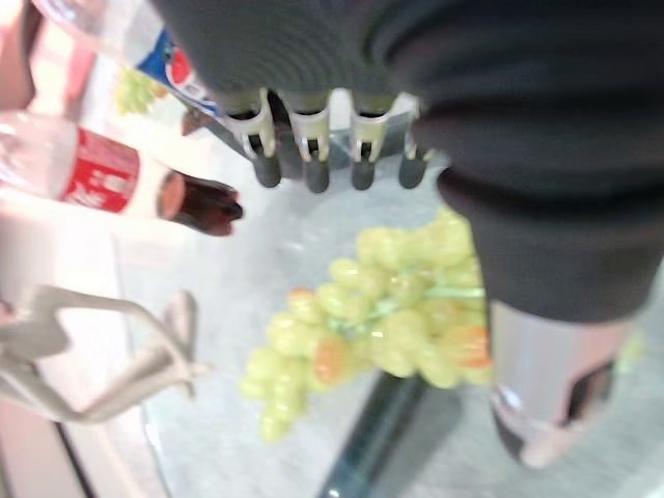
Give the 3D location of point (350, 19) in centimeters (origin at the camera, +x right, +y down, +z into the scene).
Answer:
(0.2, -3.9, 5.0)

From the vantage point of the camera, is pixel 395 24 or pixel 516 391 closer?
pixel 395 24

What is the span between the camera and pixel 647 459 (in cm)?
16.7

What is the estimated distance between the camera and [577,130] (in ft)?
0.141

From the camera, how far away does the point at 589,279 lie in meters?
0.060

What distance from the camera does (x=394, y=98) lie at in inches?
4.05

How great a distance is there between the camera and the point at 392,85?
60 millimetres

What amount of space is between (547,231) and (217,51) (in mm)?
71

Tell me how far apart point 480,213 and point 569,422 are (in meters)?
0.069

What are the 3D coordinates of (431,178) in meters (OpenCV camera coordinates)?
(0.069, -0.068, 0.245)

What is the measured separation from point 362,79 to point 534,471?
0.772 ft

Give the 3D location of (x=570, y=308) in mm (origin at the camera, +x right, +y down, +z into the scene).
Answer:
(48, 8, 67)

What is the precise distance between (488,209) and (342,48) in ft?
0.131

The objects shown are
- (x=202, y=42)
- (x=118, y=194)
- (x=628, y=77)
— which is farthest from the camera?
(x=118, y=194)

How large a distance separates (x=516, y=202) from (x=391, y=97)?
0.058m

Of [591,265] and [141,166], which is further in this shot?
[141,166]

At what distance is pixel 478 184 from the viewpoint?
60mm

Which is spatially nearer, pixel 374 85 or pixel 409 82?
pixel 409 82

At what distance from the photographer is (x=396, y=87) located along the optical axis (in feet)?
0.189

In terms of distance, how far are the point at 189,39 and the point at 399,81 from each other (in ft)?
0.139

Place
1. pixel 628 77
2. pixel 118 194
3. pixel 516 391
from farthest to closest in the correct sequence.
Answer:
pixel 118 194, pixel 516 391, pixel 628 77

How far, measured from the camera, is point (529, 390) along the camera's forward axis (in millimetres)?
86

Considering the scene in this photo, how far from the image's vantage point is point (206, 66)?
2.73 inches
